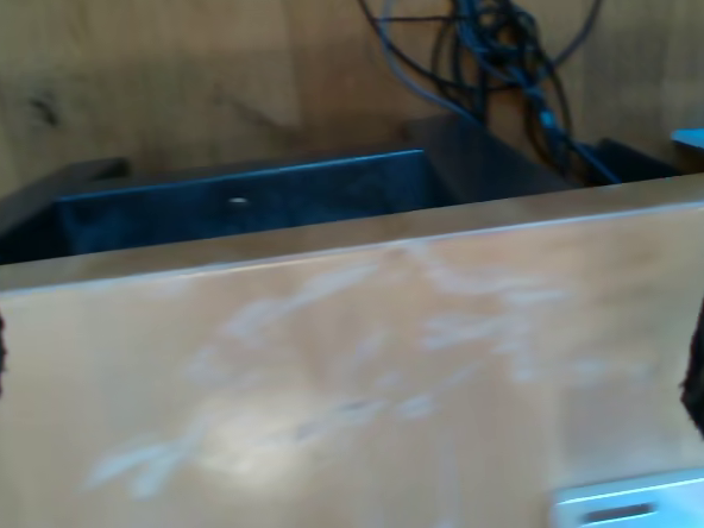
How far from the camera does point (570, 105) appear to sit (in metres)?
0.548

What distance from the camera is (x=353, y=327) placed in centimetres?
27.8

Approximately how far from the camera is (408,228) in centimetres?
28.3

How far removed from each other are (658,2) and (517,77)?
4.46 inches

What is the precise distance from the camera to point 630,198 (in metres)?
0.283

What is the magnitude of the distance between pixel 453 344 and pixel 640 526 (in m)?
0.108

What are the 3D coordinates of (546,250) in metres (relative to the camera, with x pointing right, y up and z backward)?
(0.073, 0.005, -0.270)

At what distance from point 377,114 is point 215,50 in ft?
0.411

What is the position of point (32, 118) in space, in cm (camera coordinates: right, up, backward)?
(-23.3, 10.6, -53.5)

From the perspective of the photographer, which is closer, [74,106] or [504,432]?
[504,432]

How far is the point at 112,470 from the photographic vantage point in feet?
0.965

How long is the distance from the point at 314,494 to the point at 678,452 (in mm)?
148

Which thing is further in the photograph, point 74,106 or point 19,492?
point 74,106

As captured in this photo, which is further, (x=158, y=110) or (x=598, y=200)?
(x=158, y=110)

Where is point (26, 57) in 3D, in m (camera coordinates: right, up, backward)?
(-0.231, 0.147, -0.522)

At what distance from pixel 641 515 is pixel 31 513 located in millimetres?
246

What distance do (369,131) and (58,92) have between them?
0.226 metres

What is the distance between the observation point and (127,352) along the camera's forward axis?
280 millimetres

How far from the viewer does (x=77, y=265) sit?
295 mm

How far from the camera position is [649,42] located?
536mm

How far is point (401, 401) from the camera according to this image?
0.940ft
